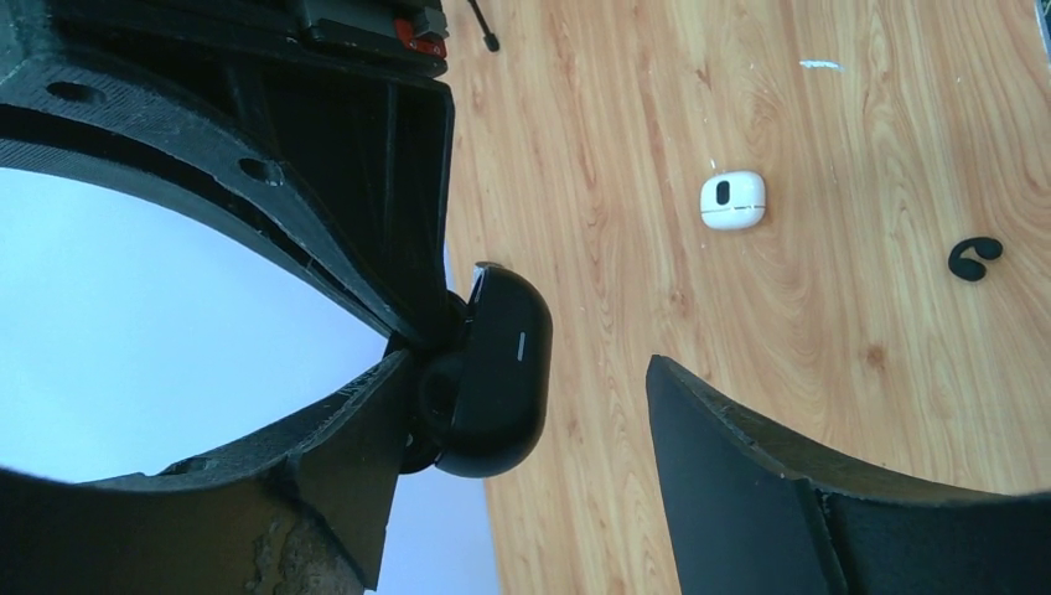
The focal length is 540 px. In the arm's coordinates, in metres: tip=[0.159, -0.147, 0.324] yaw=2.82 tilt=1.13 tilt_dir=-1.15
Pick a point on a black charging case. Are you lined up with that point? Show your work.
Black charging case: at (502, 372)
Going straight down, the gripper lands at: (530, 365)
Offset right in the image ~ 0.003 m
Offset up in the image ~ 0.001 m
Image right, in the arm's axes = (cos(yaw), sin(yaw)) = (cos(2.82), sin(2.82)) = (-0.949, 0.316)
Image up, in the arm's axes = (-sin(yaw), cos(yaw)) = (-0.316, -0.949)
Move = offset right * image right + offset up * image up = 0.003 * (-0.949, 0.316) + 0.001 * (-0.316, -0.949) = (-0.003, 0.000) m
New position = tip + move = (0.159, -0.147) + (-0.003, 0.000) = (0.156, -0.147) m
Distance to move = sqrt((-0.003)**2 + 0.000**2) = 0.003 m
Lined up (within 0.02 m)? 0.003 < 0.02, so yes
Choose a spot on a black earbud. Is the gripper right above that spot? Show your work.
Black earbud: at (974, 257)
Going straight down, the gripper lands at: (530, 365)
Offset right in the image ~ 0.014 m
Offset up in the image ~ 0.022 m
Image right, in the arm's axes = (cos(yaw), sin(yaw)) = (cos(2.82), sin(2.82)) = (-0.949, 0.316)
Image up, in the arm's axes = (-sin(yaw), cos(yaw)) = (-0.316, -0.949)
Move = offset right * image right + offset up * image up = 0.014 * (-0.949, 0.316) + 0.022 * (-0.316, -0.949) = (-0.020, -0.016) m
New position = tip + move = (0.159, -0.147) + (-0.020, -0.016) = (0.139, -0.163) m
Distance to move = sqrt((-0.020)**2 + (-0.016)**2) = 0.026 m
Lined up (within 0.02 m)? 0.026 >= 0.02, so no
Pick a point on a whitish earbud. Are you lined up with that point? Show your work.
Whitish earbud: at (733, 201)
Going straight down, the gripper lands at: (530, 365)
Offset right in the image ~ -0.138 m, after correcting for the viewing angle (in raw pixels, the point is right of the landing spot)
Offset up in the image ~ 0.055 m
Image right, in the arm's axes = (cos(yaw), sin(yaw)) = (cos(2.82), sin(2.82)) = (-0.949, 0.316)
Image up, in the arm's axes = (-sin(yaw), cos(yaw)) = (-0.316, -0.949)
Move = offset right * image right + offset up * image up = -0.138 * (-0.949, 0.316) + 0.055 * (-0.316, -0.949) = (0.114, -0.096) m
New position = tip + move = (0.159, -0.147) + (0.114, -0.096) = (0.273, -0.243) m
Distance to move = sqrt(0.114**2 + (-0.096)**2) = 0.149 m
Lined up (within 0.02 m)? 0.149 >= 0.02, so no
